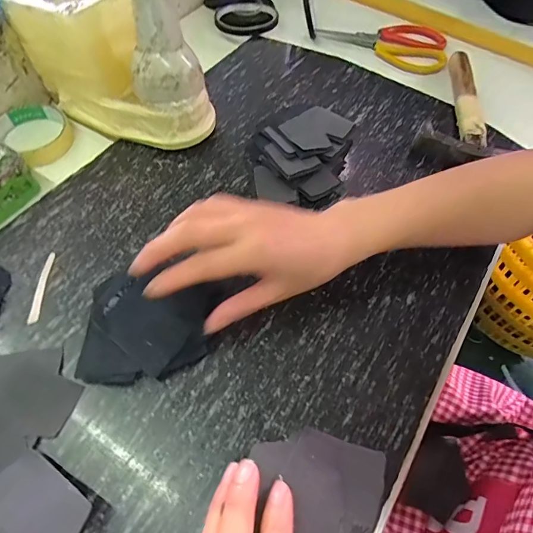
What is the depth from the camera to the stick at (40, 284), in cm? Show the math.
Edge pixels: (51, 252), (31, 324)
Physical size parallel to the image plane ≈ 6.5 cm
Apparent size = sqrt((51 - 31)^2 + (324 - 252)^2) = 75 px
Focal length ≈ 380 px
Depth = focal length * physical size / apparent size = 380 * 6.5 / 75 = 32.9 cm
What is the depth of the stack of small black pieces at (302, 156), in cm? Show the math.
Edge pixels: (250, 151), (348, 151)
Physical size parallel to the image plane ≈ 10.3 cm
Apparent size = 348 - 250 = 98 px
Depth = focal length * physical size / apparent size = 380 * 10.3 / 98 = 39.9 cm
